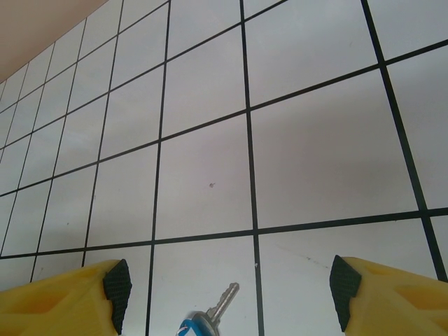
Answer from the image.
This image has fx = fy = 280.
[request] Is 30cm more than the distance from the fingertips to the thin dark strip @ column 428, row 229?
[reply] Yep
